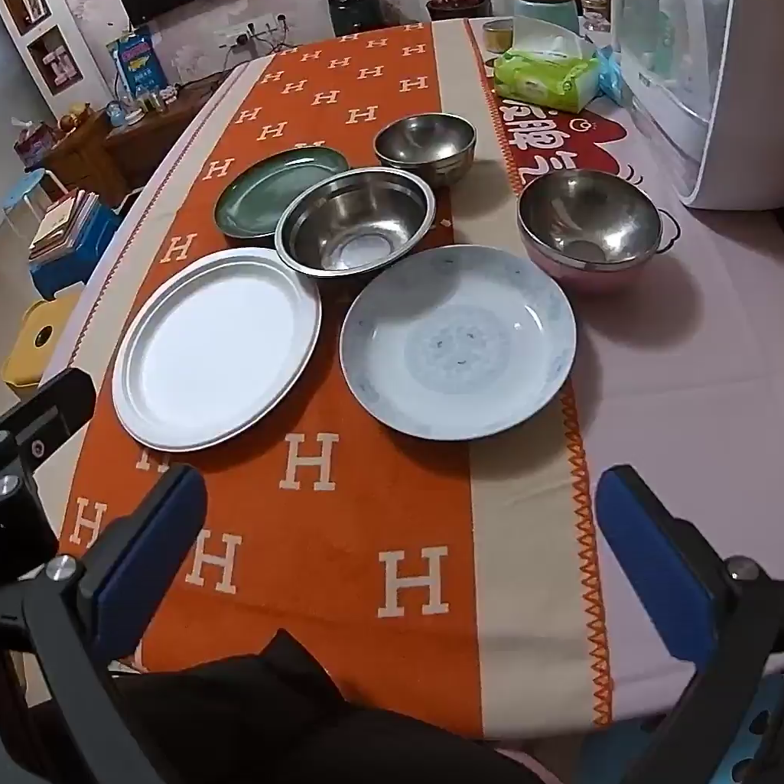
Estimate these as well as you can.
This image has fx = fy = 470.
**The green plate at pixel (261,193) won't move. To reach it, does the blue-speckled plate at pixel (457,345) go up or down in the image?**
up

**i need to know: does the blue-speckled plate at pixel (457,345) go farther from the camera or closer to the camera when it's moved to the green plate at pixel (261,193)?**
farther

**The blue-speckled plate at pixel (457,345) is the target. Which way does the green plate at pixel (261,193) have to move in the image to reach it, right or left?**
right

